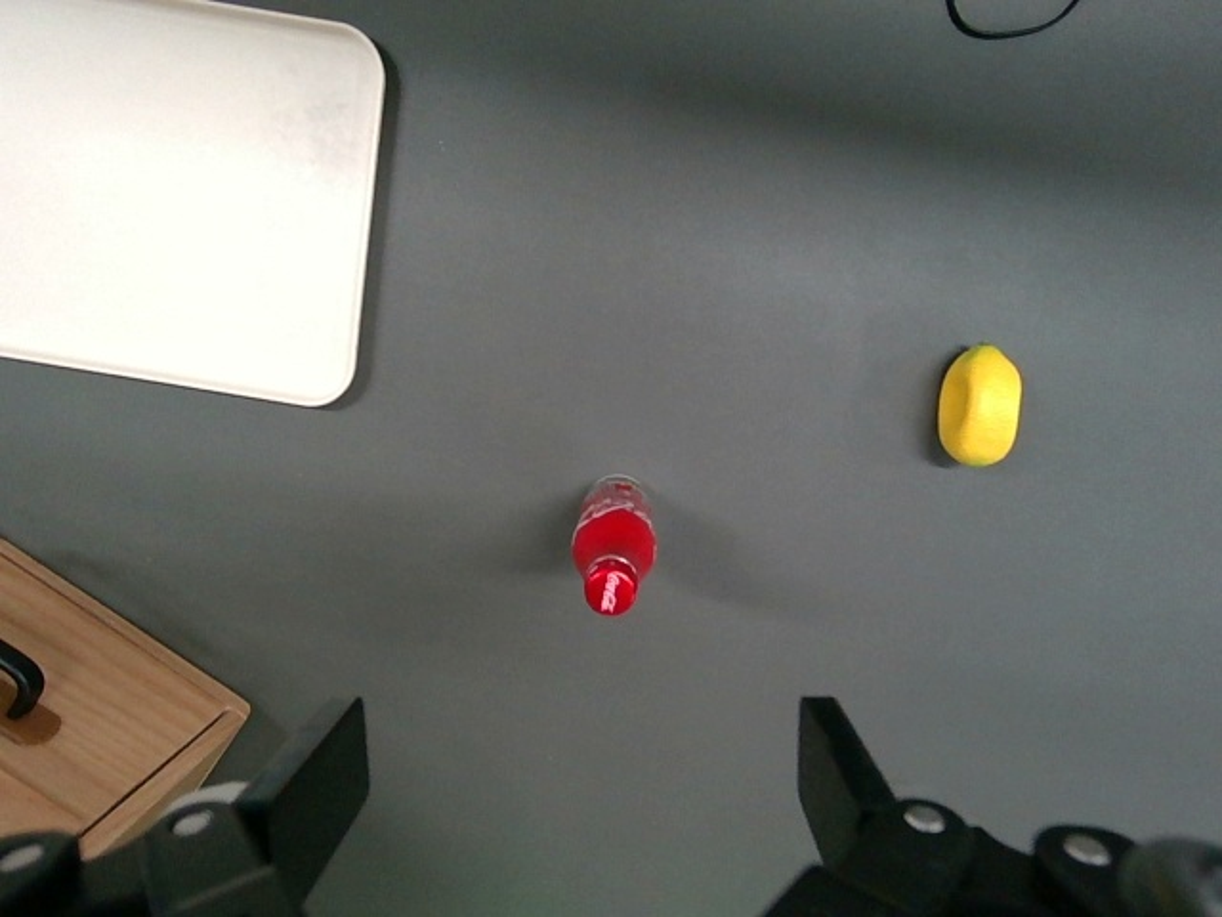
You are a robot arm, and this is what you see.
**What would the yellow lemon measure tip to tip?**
3.4 in

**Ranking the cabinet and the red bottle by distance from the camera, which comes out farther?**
the cabinet

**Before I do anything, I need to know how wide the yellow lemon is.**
2.2 in

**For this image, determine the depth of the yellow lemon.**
19.7 in

